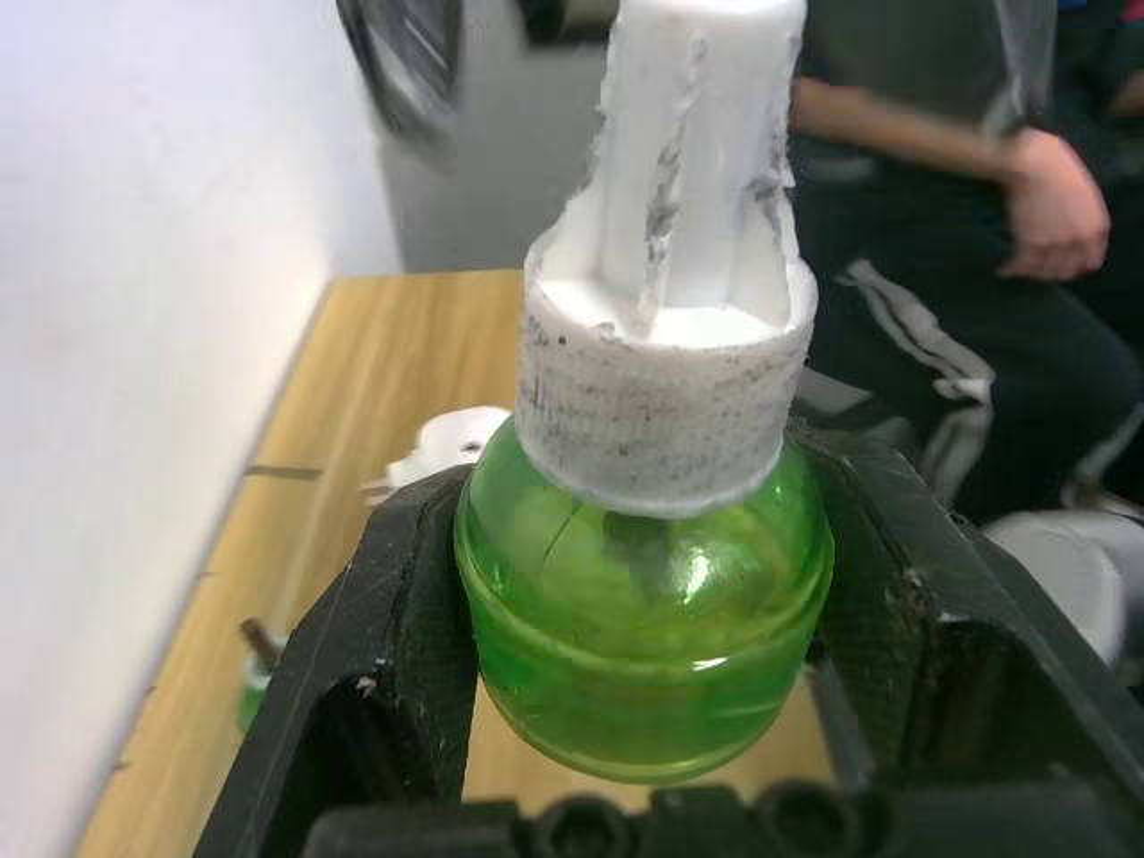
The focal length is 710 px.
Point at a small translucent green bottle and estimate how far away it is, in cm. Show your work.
Position in the image: (640, 642)
Edge pixels: (466, 592), (816, 621)
Size in pixels = sqrt((816 - 466)^2 + (621 - 592)^2) = 351 px
True size: about 3.6 cm
Depth = focal length * true size / size in pixels = 710 * 3.6 / 351 = 7.3 cm
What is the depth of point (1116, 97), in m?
0.773
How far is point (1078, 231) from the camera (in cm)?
73.0
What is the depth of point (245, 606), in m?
0.319
